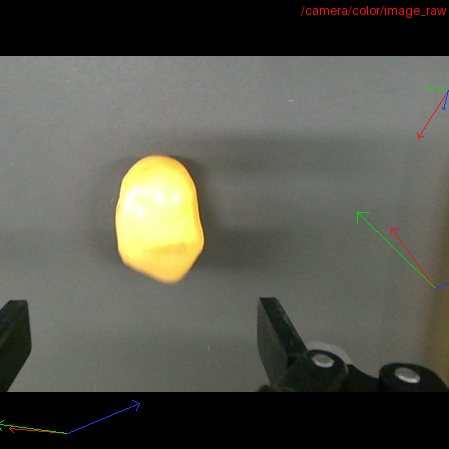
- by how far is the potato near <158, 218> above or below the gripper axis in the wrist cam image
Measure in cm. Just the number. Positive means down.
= -2.5
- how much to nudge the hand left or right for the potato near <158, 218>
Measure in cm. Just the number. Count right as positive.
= 0.3
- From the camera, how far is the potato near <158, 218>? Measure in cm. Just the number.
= 26.5
